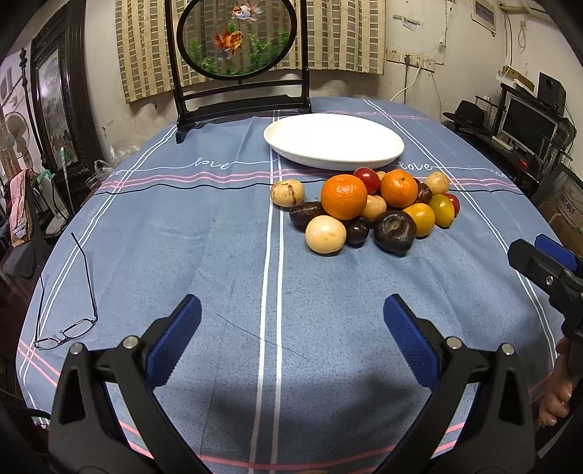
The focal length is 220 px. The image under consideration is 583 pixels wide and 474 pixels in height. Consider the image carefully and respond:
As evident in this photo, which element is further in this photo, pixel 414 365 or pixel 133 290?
pixel 133 290

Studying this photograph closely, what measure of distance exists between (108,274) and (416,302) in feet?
1.092

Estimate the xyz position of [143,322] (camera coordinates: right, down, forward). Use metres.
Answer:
(-0.138, 0.085, 0.163)

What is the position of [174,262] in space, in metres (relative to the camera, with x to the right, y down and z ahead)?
(-0.125, 0.034, 0.215)

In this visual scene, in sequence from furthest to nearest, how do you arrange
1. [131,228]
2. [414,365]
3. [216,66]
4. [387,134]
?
[216,66], [387,134], [131,228], [414,365]

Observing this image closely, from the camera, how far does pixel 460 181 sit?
0.308 m

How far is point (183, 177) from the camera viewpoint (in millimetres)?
337

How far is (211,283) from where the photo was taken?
0.647 feet

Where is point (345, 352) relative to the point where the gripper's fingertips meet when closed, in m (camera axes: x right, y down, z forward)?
(0.041, 0.056, 0.016)

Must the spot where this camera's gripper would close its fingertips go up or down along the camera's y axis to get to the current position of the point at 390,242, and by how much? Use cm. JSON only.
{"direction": "up", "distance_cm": 2.3}

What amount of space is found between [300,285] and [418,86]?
144.1 cm

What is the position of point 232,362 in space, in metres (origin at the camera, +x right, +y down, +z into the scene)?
(-0.045, 0.099, 0.145)

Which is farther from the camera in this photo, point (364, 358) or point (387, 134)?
point (387, 134)

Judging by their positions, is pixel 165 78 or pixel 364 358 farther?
pixel 165 78

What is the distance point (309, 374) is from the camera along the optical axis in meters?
0.137

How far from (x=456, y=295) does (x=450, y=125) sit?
1.495 m

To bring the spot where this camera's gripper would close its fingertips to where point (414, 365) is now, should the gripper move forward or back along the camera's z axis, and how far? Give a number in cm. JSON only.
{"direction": "back", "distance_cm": 6.1}

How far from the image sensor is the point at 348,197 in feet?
0.660

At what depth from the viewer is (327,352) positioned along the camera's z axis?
5.84 inches

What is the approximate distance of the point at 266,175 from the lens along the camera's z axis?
12.99 inches

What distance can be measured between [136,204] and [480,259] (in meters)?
0.485

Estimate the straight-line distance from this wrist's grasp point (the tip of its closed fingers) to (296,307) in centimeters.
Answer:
5.5

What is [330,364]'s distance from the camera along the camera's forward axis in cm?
14.1

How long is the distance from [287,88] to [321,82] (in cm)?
19.3

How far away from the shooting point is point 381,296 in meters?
0.179

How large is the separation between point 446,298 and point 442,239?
0.267 feet

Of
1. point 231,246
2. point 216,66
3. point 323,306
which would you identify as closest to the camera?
point 323,306
